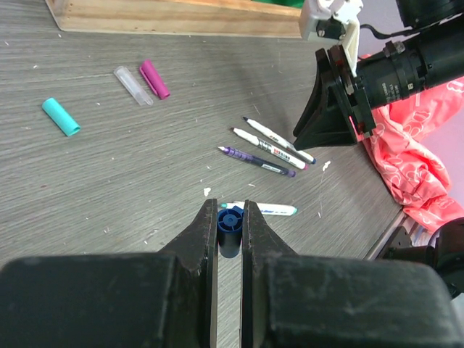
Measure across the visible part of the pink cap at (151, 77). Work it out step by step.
Actual size ≈ 4.1 cm
Edges: (143, 63), (165, 98)
Size in the image = √((165 - 143)² + (98 - 63)²) = 41 px
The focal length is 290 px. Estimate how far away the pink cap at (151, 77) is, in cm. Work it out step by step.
Depth = focal length × actual size / size in the image = 290 × 4.1 / 41 = 29.0 cm
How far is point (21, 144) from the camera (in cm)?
20.9
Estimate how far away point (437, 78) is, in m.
0.277
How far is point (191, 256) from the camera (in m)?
0.078
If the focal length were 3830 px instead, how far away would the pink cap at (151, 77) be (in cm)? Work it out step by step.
Depth = focal length × actual size / size in the image = 3830 × 4.1 / 41 = 383.0 cm
